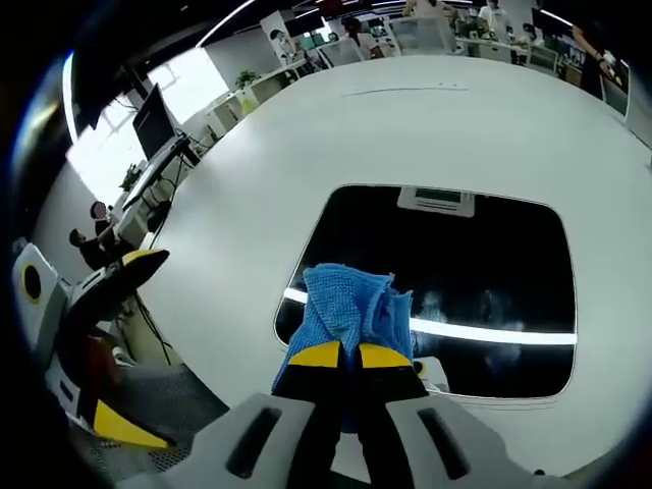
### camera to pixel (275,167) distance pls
Maybe 31.1cm.

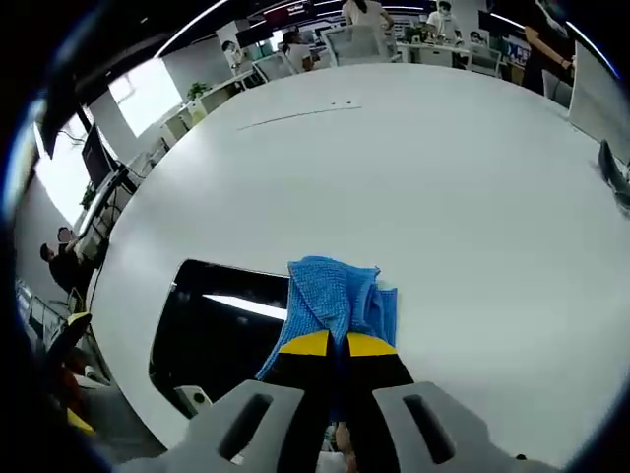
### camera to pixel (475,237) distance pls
Maybe 14.9cm.

